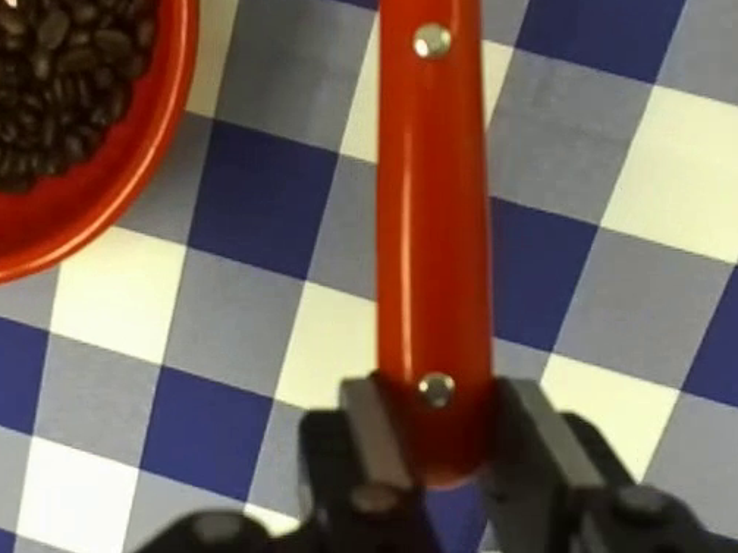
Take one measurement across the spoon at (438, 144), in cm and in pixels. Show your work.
Physical span ≈ 1.6 cm
Edges: (378, 146), (485, 144)
Span in the image = √((485 − 378)² + (146 − 144)²) = 107 px
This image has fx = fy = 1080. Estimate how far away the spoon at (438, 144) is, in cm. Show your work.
Depth = focal length × physical span / span in the image = 1080 × 1.6 / 107 = 16.1 cm
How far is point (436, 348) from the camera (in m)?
0.164
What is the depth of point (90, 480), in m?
0.388
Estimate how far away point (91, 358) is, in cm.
37.0
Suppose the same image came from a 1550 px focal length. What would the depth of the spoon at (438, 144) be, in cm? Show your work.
Depth = focal length × physical span / span in the image = 1550 × 1.6 / 107 = 23.2 cm
